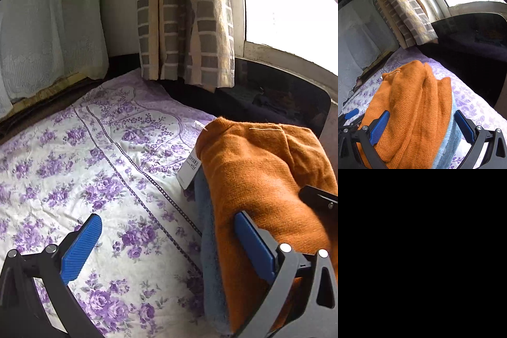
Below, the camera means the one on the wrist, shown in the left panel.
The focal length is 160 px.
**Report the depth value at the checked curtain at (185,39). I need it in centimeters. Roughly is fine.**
About 30cm.

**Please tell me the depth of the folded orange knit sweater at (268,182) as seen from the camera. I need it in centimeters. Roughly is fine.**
11cm.

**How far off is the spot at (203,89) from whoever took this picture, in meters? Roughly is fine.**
Approximately 0.44m.

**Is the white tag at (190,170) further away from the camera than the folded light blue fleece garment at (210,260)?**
Yep

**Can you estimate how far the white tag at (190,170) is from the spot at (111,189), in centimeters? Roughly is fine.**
It comes to 12cm.

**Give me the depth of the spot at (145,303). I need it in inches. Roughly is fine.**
5in or so.

